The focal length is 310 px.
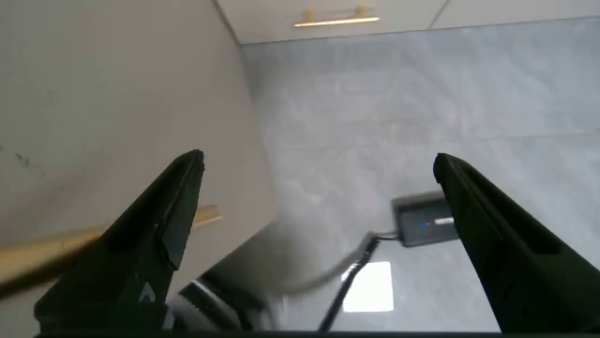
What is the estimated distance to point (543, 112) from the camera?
0.72m

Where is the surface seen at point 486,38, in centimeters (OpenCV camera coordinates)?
(45.3, -31.3, 73.5)

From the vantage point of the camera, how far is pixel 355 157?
741mm

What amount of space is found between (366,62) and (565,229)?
0.62m

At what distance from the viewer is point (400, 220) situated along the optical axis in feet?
2.32

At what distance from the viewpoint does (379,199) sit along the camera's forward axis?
73.6 centimetres

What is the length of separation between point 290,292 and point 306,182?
276mm

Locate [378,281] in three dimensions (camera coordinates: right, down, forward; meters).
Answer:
(0.191, 0.269, 0.731)

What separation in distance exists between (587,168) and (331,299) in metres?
0.68

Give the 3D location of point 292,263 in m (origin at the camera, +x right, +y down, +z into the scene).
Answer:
(-0.015, 0.233, 0.755)

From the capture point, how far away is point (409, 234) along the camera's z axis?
69.9cm

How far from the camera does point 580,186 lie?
719mm

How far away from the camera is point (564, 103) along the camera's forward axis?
2.371 feet

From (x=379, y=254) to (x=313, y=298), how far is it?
0.19 meters

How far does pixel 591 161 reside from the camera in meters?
0.72

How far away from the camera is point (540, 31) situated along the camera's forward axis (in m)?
0.73

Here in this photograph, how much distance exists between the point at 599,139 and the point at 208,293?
93.1cm

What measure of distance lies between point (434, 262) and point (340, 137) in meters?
0.37
